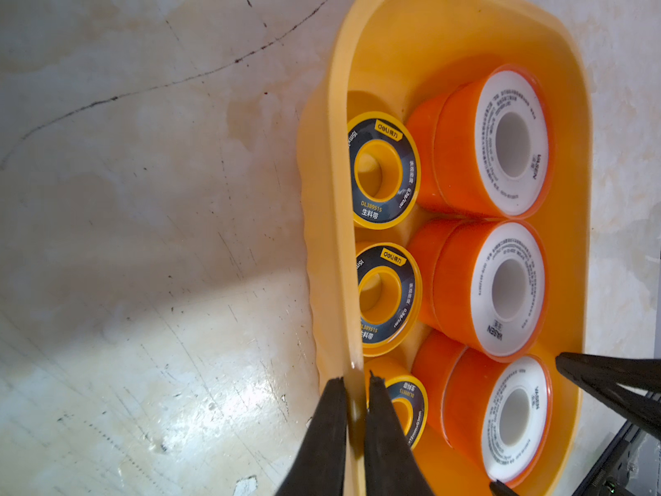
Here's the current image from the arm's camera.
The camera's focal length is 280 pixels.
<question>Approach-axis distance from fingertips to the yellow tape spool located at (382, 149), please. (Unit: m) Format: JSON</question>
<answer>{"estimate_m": 0.08}</answer>
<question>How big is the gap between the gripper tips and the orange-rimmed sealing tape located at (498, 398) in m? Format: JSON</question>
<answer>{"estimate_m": 0.10}</answer>
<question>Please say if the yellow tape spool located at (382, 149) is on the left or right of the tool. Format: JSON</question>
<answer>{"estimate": "right"}</answer>
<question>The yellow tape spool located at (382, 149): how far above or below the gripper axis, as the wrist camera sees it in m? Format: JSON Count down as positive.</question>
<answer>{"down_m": -0.06}</answer>
